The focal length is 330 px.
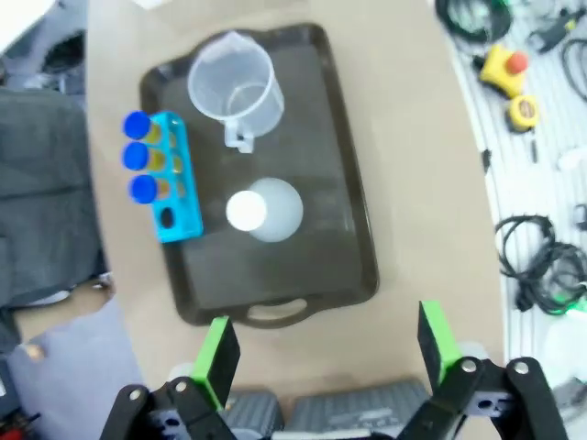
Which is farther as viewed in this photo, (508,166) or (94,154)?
(508,166)

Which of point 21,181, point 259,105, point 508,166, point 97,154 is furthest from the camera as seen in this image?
point 508,166

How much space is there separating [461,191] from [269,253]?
28.3cm

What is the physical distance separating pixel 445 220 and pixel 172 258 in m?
0.386

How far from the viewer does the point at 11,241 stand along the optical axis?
37.4 centimetres

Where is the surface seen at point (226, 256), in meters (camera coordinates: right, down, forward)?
(-0.098, 0.043, 0.463)

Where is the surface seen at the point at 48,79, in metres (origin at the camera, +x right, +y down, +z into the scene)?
(-1.351, -0.799, 1.330)

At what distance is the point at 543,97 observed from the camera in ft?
1.685

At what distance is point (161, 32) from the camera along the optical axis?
0.459 metres

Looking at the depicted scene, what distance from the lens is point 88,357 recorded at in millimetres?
1538

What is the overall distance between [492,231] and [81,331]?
194.7 cm

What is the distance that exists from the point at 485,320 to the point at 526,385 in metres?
0.426

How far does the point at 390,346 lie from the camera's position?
1.466ft

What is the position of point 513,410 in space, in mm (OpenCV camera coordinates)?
(66, 56, 74)

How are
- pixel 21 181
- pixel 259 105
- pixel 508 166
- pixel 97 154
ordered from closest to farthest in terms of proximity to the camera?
pixel 259 105
pixel 21 181
pixel 97 154
pixel 508 166

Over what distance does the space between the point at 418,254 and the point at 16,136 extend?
2.079 feet

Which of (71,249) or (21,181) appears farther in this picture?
(71,249)

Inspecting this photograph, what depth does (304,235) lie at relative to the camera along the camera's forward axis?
0.449m

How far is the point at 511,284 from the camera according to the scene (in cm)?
53.7

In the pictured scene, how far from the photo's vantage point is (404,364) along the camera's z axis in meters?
0.445

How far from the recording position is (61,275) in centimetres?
51.3

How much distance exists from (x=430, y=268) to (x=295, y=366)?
0.241 meters
